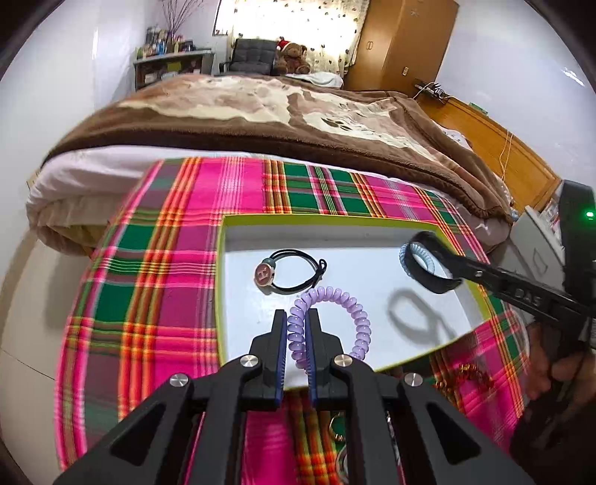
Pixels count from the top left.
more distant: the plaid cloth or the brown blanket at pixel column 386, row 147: the brown blanket
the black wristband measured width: 5.5 centimetres
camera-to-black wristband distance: 19.4 centimetres
